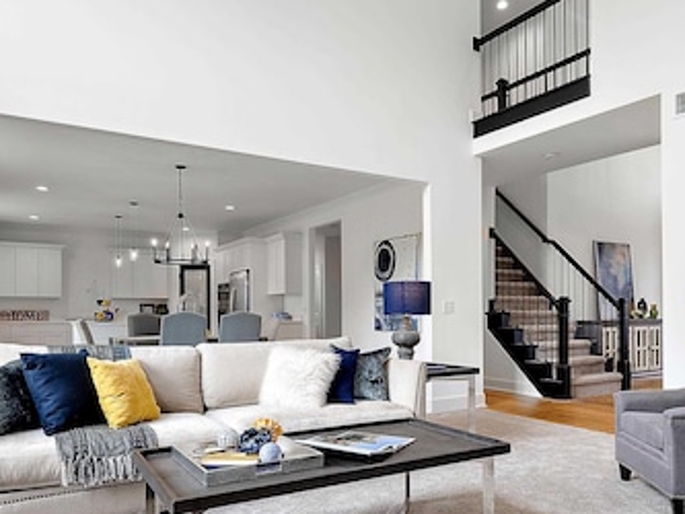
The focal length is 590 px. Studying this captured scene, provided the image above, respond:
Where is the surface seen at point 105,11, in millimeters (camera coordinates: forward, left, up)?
(4696, 1751, 1795)

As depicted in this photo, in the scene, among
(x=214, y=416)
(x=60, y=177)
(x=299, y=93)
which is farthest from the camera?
(x=60, y=177)

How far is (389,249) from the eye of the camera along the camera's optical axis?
7656mm

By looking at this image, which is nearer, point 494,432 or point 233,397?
point 233,397

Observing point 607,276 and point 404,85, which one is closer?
point 404,85

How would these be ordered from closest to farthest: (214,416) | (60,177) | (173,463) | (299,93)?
(173,463)
(214,416)
(299,93)
(60,177)

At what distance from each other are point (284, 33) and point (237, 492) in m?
4.57

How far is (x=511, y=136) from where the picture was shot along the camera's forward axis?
6.08 metres

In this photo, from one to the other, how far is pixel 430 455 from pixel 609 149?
16.8 ft

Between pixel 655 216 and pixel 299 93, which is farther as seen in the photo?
pixel 655 216

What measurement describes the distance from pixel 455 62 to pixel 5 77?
14.2ft

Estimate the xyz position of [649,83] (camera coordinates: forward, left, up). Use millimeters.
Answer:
(4937, -2486, 1380)

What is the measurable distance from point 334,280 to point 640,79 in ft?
19.1

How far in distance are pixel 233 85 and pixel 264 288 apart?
17.7 feet

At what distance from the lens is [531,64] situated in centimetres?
845

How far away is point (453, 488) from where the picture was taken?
3295 mm

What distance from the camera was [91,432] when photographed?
2.88 metres

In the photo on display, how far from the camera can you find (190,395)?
3667mm

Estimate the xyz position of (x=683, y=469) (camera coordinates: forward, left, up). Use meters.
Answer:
(2.82, -1.70, -1.06)

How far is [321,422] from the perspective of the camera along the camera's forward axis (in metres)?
3.50

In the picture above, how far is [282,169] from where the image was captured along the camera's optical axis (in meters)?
6.44

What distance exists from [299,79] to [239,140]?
0.88 metres

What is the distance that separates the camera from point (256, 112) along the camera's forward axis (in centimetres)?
529
